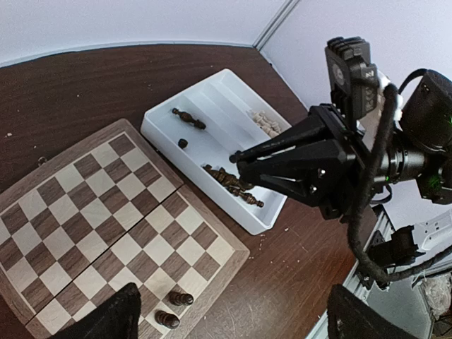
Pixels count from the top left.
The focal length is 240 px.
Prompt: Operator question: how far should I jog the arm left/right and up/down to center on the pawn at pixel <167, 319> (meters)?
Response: left 0.067, down 0.128

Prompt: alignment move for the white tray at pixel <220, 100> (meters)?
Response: left 0.030, up 0.033

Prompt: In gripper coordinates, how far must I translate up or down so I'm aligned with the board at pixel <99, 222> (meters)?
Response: down 0.070

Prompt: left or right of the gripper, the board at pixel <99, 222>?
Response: left

